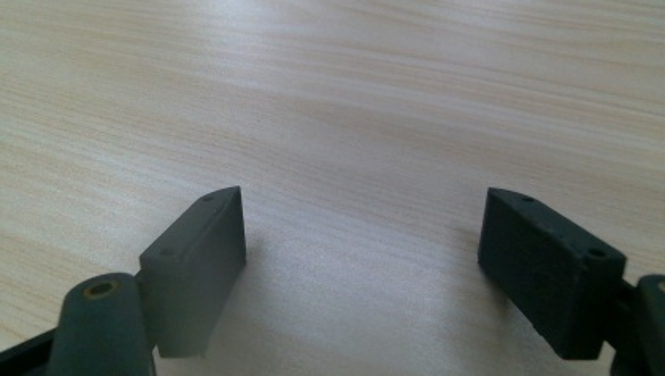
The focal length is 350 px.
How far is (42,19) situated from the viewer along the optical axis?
0.161 metres

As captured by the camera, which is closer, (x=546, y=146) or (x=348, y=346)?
(x=348, y=346)

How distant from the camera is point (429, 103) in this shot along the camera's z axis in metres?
0.135

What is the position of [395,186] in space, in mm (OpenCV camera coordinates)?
(22, -1, 117)

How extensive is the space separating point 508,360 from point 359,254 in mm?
48

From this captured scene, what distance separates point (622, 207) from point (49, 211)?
18.9 centimetres

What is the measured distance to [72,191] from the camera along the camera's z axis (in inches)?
4.58

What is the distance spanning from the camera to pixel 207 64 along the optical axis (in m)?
0.146

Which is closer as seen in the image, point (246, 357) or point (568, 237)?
point (568, 237)

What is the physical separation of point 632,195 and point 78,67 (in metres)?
0.218

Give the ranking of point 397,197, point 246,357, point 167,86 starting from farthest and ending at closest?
point 167,86, point 397,197, point 246,357

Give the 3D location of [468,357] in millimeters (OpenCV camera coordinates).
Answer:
(36, 45, 91)

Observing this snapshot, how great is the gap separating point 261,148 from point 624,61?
0.158 m

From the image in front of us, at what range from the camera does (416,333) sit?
0.308 ft

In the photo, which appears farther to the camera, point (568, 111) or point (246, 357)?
point (568, 111)

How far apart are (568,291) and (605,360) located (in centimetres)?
3.1

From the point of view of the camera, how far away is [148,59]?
0.485 ft

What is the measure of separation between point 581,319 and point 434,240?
47mm

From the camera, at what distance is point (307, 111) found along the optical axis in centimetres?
13.3

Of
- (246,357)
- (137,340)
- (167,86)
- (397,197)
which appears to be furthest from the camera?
(167,86)

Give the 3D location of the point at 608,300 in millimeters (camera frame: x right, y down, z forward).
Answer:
(50, 20, 62)

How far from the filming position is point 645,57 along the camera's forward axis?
0.484 ft

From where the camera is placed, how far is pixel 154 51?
0.150m
